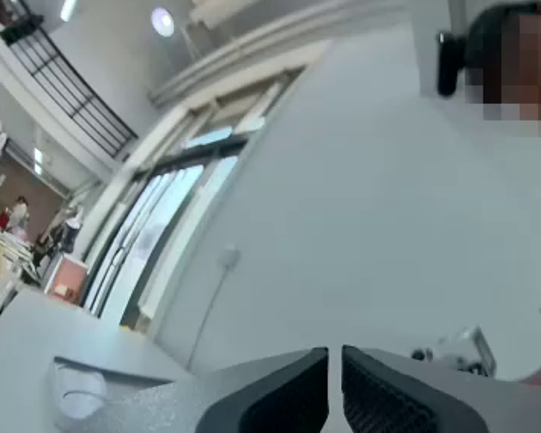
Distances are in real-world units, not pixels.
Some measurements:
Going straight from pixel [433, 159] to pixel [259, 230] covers 82.5 cm.
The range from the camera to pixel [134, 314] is 186.3 cm.
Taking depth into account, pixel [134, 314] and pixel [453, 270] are 229.4 cm apart.
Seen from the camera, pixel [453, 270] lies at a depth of 52.2 cm.
